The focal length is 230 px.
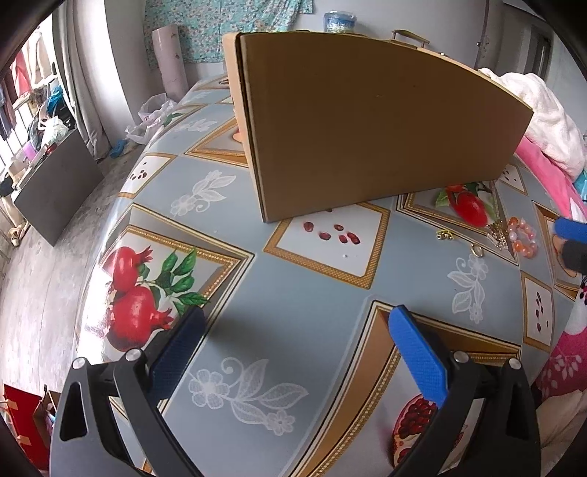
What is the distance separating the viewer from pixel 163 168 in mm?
186

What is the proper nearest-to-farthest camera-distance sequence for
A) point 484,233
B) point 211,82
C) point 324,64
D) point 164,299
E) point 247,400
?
point 324,64
point 247,400
point 164,299
point 484,233
point 211,82

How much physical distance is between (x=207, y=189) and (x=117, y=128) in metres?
1.647

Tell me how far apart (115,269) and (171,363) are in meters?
0.103

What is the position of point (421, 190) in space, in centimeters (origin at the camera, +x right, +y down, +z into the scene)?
(10.6, -4.7, 16.2)

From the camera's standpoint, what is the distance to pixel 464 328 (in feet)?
0.330

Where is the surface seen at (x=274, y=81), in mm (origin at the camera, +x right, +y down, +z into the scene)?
(-7, -63, 70)

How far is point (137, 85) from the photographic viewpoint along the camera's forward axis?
963mm

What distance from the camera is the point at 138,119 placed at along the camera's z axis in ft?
3.553

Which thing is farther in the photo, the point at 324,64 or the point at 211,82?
the point at 211,82

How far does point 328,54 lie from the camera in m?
0.063

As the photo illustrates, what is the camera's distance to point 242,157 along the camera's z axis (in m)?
0.188

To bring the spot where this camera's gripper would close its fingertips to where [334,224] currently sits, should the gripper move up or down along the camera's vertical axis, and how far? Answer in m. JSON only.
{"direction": "up", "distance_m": 0.049}

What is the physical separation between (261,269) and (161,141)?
223mm

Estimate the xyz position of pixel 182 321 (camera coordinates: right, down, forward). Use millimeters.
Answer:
(-49, 33, 87)

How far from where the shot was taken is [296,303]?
0.115 metres

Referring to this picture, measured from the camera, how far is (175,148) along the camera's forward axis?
20.6 centimetres

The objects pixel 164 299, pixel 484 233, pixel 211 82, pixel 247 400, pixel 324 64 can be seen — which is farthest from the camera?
pixel 211 82

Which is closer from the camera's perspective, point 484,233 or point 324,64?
point 324,64

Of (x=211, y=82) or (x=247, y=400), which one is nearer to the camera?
(x=247, y=400)

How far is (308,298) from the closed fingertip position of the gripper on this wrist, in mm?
18

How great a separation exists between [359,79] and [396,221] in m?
0.099

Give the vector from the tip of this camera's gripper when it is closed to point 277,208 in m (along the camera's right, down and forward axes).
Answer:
(-0.010, -0.058, 0.003)

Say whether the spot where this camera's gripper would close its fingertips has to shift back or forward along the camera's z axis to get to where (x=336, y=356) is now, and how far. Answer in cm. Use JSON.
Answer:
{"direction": "back", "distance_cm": 3.1}

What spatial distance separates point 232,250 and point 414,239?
0.119 meters

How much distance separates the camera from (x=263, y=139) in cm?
9.2

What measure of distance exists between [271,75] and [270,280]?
3.95 inches
